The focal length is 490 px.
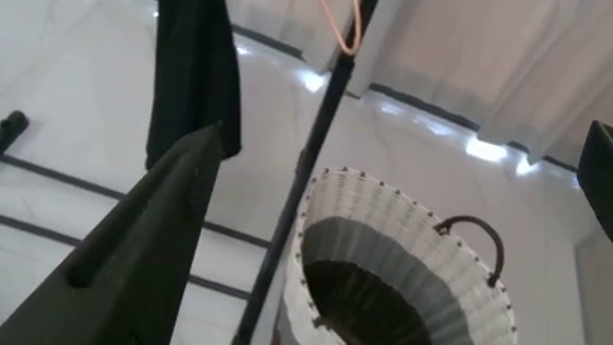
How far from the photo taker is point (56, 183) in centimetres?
123.3

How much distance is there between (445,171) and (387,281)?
0.587 metres

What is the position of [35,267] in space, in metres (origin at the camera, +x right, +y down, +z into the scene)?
(-0.575, 0.202, 1.119)

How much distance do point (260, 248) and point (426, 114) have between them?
754 mm

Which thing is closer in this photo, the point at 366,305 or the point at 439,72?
the point at 366,305

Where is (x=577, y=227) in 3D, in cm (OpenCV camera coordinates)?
(92.1, 18.9, 156.1)

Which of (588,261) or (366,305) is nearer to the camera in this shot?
(366,305)

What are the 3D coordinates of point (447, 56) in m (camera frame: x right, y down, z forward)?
(0.445, -0.366, 1.485)

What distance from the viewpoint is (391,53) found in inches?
59.99

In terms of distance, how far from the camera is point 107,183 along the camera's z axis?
49.72 inches

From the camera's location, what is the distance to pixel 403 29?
4.738ft

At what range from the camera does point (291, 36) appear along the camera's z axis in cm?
160.8

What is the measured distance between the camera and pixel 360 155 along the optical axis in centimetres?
149.7

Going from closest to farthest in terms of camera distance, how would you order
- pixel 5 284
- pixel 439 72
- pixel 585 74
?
pixel 5 284 < pixel 585 74 < pixel 439 72

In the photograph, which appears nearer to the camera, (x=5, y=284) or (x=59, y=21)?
(x=5, y=284)

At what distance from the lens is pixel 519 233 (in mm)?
1485

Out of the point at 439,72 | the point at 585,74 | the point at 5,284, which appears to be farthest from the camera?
the point at 439,72

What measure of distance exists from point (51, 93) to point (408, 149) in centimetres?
103.2

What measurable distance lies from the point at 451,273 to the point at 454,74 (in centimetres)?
81.4

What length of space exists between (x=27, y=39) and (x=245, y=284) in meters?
0.942

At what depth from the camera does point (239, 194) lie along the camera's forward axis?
4.357ft

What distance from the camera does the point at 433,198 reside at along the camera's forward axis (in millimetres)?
1480

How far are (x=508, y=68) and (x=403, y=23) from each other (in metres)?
0.360
